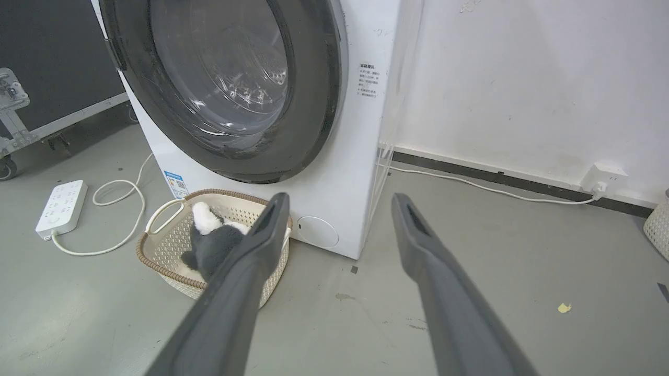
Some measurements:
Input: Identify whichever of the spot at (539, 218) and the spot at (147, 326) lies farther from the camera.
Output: spot at (539, 218)
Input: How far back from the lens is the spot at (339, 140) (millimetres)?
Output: 460
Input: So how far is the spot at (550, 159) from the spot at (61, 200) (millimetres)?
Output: 1635
